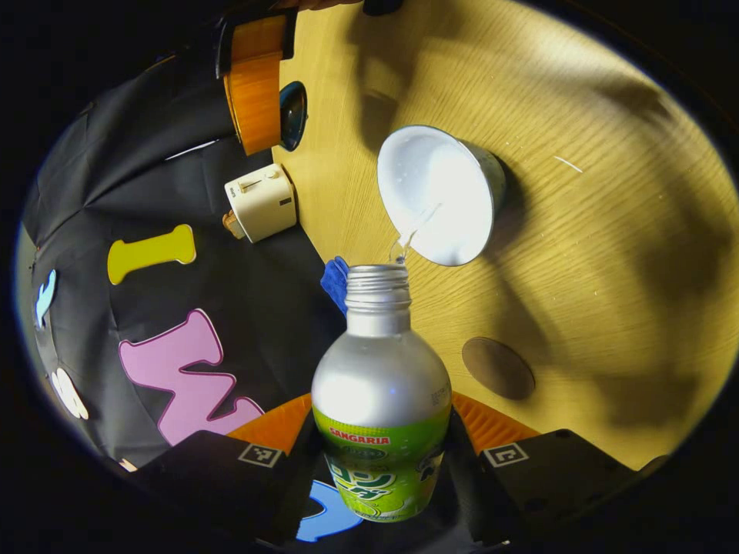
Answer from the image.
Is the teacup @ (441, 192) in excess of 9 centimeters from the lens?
yes
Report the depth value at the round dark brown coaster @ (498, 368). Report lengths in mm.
231 millimeters
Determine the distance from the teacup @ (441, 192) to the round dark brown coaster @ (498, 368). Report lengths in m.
0.22 meters
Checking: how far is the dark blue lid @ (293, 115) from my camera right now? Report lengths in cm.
13 centimeters
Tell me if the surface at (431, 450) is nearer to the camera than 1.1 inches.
no
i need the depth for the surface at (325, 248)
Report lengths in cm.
56 centimeters
